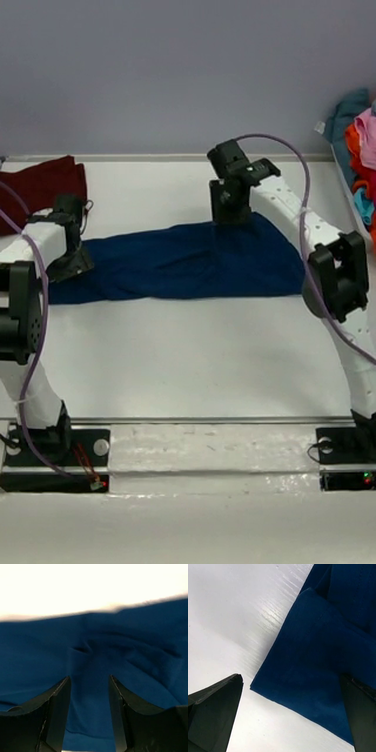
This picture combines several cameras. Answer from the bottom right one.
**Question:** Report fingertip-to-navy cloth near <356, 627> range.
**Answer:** 65 millimetres.

